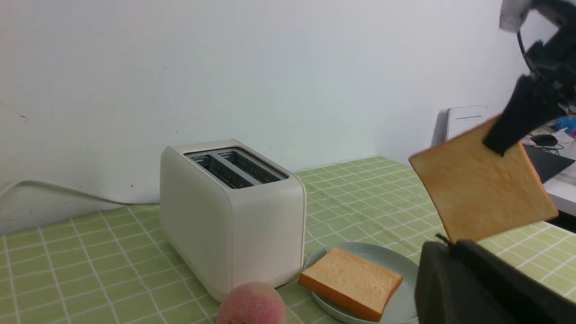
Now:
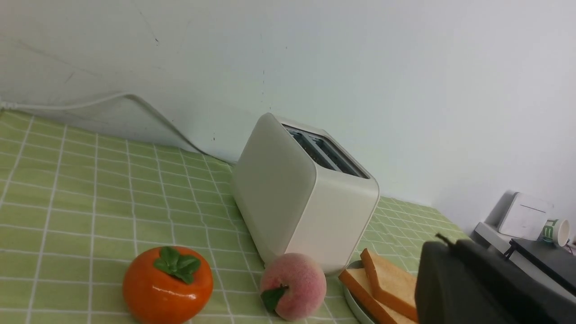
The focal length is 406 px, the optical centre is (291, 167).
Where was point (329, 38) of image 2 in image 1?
[207, 41]
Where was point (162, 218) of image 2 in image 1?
[97, 304]
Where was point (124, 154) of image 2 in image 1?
[39, 247]
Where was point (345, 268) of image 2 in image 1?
[302, 270]
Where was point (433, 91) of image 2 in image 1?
[332, 50]
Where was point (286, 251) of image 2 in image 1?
[233, 284]
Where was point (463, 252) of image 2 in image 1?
on the gripper
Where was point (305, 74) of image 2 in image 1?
[199, 85]
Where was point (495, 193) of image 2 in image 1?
[430, 117]
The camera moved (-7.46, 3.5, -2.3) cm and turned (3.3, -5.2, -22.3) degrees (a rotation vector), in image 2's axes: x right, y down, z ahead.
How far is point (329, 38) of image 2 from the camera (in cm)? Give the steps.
Same point in image 1: (207, 41)
Lens distortion: small
Without the rotation = (207, 41) rotated by (-3.3, 5.2, 22.3) degrees = (293, 52)
Disparity in x = 293 - 329 = -36 px
Pixels from centre = 293 - 291 = 2 px
Depth = (focal length · move right - pixels from centre · move ahead) / disparity = (406 · (-7.46) - 2 · (-2.3)) / (-36) = (-3028.76 - (-4.6)) / (-36) = -3024.16 / (-36) = 84.0 cm
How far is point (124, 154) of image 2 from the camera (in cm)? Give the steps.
Same point in image 1: (39, 247)
Lens distortion: small
Without the rotation = (39, 247) rotated by (-3.3, 5.2, 22.3) degrees = (70, 176)
Disparity in x = 70 - 124 = -54 px
Pixels from centre = 70 - 291 = -221 px
Depth = (focal length · move right - pixels from centre · move ahead) / disparity = (406 · (-7.46) - (-221) · (-2.3)) / (-54) = (-3028.76 - 508.3) / (-54) = -3537.06 / (-54) = 65.5 cm
